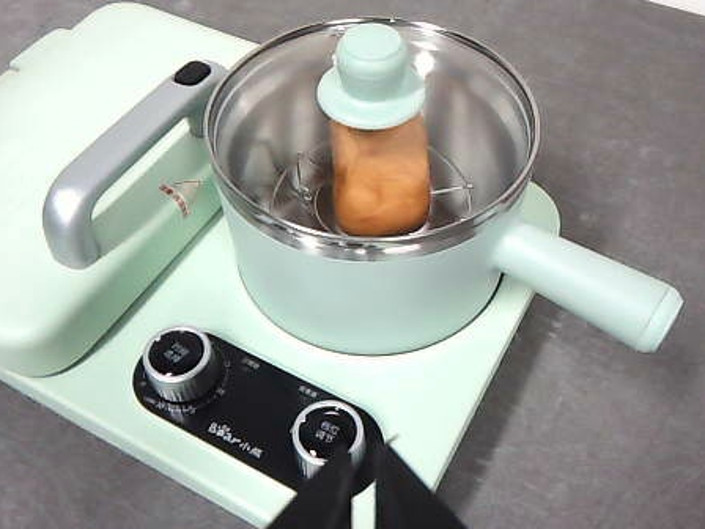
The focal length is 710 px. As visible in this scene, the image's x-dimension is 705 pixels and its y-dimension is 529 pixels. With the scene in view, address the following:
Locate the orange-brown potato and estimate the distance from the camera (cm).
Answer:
(381, 183), 33.7 cm

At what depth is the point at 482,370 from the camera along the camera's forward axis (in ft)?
1.180

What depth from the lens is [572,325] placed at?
44.2cm

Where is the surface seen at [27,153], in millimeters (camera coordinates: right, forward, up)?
(-186, 415, 63)

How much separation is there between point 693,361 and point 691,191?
0.477 feet

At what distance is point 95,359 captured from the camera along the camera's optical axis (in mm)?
365

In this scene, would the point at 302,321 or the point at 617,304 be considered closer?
the point at 617,304

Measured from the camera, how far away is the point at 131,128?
368 millimetres

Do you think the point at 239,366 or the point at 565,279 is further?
the point at 239,366

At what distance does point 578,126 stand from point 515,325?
242 mm

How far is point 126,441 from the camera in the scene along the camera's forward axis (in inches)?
13.43

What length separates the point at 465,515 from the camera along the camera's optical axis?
1.209ft

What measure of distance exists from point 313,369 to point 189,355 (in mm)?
63

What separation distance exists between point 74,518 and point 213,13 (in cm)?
46.8

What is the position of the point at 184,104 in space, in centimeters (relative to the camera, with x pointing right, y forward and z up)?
(-8.9, 38.2, 8.4)

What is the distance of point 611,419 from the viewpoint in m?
0.401

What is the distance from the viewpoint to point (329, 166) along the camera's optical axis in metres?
0.402

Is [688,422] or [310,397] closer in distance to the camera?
[310,397]
